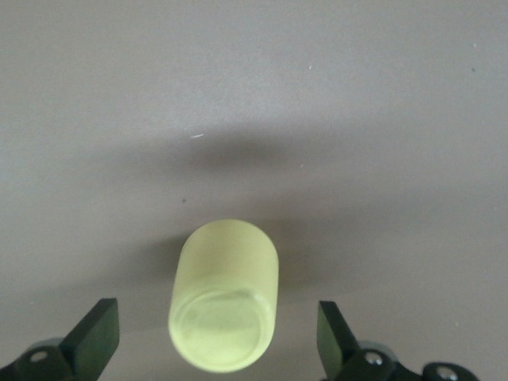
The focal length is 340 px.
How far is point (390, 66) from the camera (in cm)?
23.6
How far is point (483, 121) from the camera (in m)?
0.242
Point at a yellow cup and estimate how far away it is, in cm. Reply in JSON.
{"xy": [225, 297], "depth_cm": 16.8}
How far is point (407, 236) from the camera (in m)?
0.254
